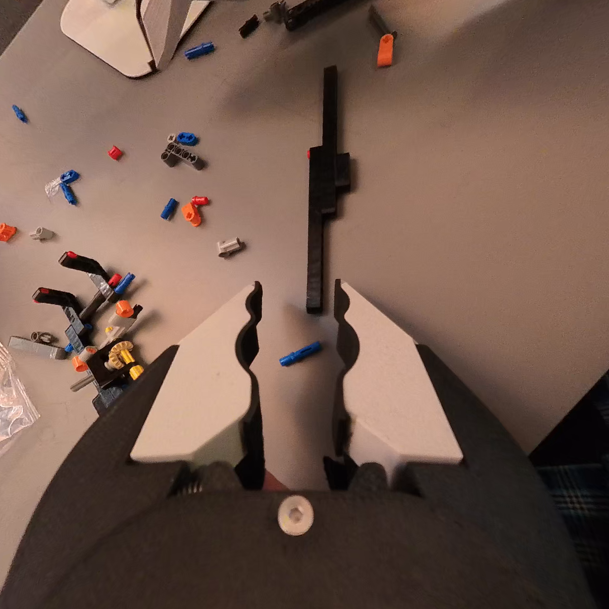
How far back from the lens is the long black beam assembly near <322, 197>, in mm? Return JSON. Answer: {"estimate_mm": 170}
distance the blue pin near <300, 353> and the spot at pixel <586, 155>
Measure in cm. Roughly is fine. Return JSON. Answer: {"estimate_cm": 17}
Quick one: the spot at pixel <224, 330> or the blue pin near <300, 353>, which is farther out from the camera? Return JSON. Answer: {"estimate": "blue pin near <300, 353>"}
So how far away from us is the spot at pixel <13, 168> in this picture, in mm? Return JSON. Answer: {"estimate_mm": 267}
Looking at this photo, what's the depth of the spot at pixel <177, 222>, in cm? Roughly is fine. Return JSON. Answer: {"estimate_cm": 20}
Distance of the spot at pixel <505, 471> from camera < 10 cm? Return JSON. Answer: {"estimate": true}
